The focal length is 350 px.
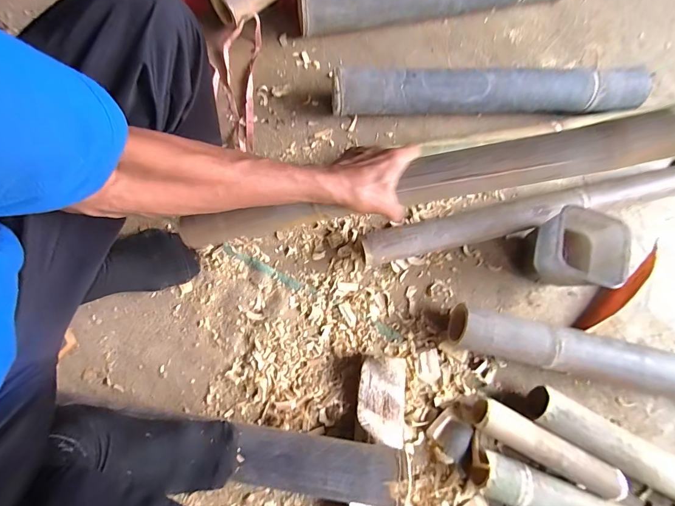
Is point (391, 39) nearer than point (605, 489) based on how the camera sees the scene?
No

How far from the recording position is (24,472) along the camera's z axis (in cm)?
29.3

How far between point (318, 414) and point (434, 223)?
1.207 ft

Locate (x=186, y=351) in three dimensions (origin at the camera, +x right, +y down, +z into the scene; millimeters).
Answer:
(-249, 162, 576)

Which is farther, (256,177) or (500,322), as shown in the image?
(500,322)

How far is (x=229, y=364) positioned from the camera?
57.5cm

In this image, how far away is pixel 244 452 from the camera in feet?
1.52

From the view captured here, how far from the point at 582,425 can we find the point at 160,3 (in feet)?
2.48

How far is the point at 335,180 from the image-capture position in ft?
1.32

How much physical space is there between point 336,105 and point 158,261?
0.41 meters

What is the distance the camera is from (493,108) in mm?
673

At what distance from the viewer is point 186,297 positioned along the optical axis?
23.38 inches

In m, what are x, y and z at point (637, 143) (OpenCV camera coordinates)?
(0.341, -0.125, 0.409)

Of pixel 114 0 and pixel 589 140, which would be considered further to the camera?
pixel 589 140

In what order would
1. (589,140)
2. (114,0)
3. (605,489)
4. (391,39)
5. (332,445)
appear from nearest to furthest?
(114,0) → (589,140) → (332,445) → (605,489) → (391,39)

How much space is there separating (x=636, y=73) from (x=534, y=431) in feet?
2.14

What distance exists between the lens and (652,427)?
62.1 centimetres

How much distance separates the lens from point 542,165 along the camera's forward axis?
0.42 metres

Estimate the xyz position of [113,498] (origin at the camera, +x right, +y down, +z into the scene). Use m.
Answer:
(-0.186, 0.204, 0.291)

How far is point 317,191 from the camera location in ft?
1.31

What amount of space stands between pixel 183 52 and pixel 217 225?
0.22m

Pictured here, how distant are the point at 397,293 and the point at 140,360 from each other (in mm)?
442

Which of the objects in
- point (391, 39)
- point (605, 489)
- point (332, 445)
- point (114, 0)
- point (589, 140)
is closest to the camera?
point (114, 0)
